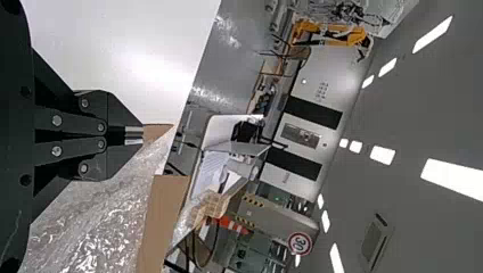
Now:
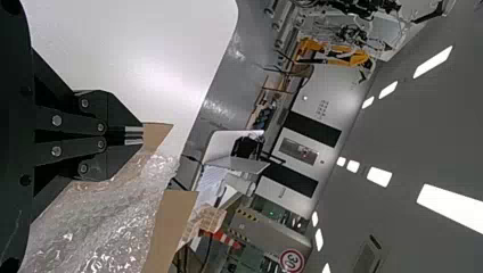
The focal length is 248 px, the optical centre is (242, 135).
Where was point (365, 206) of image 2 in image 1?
[369, 185]
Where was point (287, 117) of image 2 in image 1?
[287, 102]
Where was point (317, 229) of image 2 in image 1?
[323, 211]
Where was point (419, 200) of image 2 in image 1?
[423, 175]
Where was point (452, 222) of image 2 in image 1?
[457, 194]
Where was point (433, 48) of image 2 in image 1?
[433, 19]
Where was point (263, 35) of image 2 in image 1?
[257, 19]
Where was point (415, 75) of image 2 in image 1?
[414, 50]
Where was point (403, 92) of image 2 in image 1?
[403, 69]
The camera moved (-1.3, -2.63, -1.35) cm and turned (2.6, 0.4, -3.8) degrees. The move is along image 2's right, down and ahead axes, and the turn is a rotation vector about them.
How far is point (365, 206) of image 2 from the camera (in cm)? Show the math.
Match in image 1: (369, 185)
Lens distortion: small
Without the rotation = (369, 185) rotated by (-2.6, -0.4, 3.8) degrees = (364, 205)
Shift in x = 364 − 365 = -1 px, too small to triangulate
Estimated depth ≈ 478.8 cm
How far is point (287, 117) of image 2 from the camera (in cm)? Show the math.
Match in image 1: (287, 102)
Lens distortion: small
Without the rotation = (287, 102) rotated by (-2.6, -0.4, 3.8) degrees = (287, 116)
Shift in y = 116 − 117 = -1 px, too small to triangulate
Estimated depth ≈ 896.8 cm
